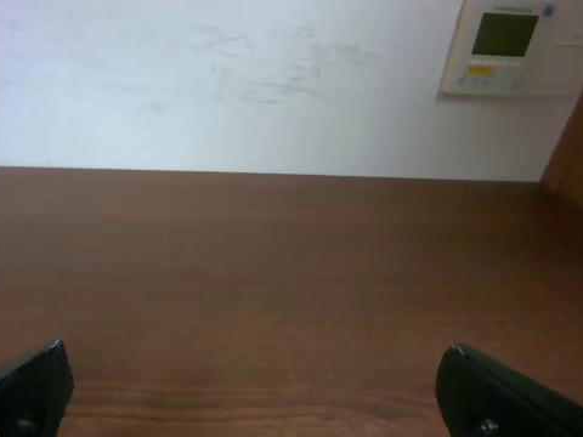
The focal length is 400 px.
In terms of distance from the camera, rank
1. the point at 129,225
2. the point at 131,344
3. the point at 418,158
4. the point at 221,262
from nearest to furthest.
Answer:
the point at 131,344, the point at 221,262, the point at 129,225, the point at 418,158

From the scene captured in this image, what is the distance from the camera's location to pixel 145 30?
517 millimetres

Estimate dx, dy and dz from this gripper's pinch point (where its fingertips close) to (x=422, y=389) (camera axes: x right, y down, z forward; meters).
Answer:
(0.107, 0.095, 0.213)

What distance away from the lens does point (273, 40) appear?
55.4cm

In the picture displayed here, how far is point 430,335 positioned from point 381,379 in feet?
0.247

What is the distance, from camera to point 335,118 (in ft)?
2.045

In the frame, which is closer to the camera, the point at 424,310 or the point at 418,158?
the point at 424,310

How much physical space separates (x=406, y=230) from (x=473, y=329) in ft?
0.577

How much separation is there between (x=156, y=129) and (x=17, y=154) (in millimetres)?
215

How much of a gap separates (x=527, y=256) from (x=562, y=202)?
0.234m

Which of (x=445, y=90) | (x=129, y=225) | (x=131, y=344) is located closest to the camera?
(x=131, y=344)

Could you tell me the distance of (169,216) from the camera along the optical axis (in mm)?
489

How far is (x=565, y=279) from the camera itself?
46.6cm

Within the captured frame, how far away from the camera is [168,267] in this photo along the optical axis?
40.0 centimetres

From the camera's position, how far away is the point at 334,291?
39.6 cm

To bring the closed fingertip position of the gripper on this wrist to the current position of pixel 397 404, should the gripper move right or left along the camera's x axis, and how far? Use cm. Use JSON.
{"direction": "right", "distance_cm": 8.5}

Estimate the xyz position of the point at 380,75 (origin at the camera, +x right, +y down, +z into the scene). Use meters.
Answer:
(0.133, -0.215, 0.606)

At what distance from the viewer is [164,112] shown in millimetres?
570

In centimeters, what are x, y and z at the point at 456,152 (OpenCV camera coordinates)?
(27.5, -11.2, 69.2)

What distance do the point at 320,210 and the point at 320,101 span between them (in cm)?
17.7

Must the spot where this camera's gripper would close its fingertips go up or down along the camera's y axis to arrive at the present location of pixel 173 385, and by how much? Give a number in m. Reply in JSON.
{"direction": "down", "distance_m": 0.087}

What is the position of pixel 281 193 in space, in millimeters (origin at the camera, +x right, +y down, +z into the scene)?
(-17, -37, 582)

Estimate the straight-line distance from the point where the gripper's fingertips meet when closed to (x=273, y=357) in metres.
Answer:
0.234

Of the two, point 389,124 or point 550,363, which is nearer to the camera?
point 550,363

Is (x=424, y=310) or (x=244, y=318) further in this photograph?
(x=424, y=310)

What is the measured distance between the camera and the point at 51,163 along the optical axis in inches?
22.57

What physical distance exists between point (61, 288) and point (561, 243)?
1.970 feet
